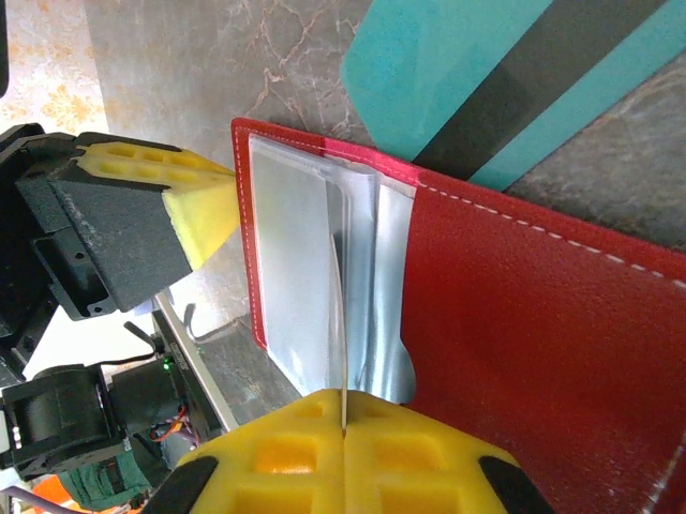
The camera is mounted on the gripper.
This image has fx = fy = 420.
[INFO] pixel of the card holder: x=537, y=342
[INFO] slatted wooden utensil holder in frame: nope
